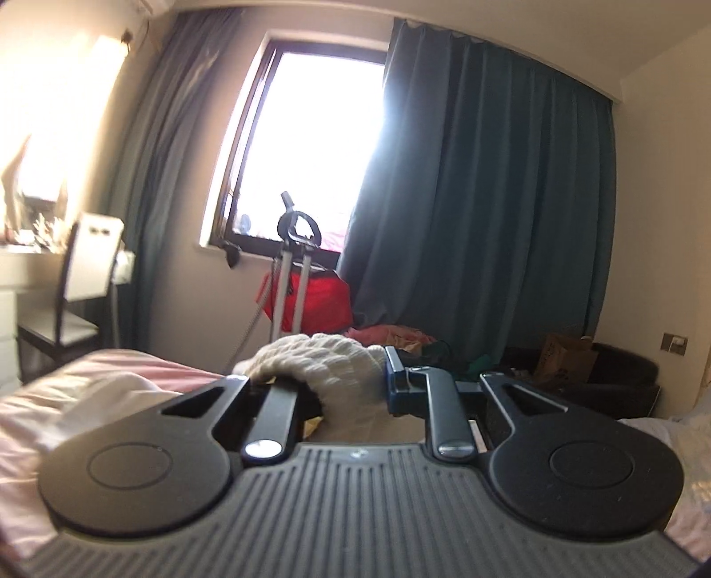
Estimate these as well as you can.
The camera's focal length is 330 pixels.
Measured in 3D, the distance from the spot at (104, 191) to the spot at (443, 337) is 8 feet.
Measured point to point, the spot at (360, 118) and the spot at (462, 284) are 4 feet apart.
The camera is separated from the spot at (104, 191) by 6 feet.
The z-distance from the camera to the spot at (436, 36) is 6 feet.
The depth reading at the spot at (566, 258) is 5 feet.
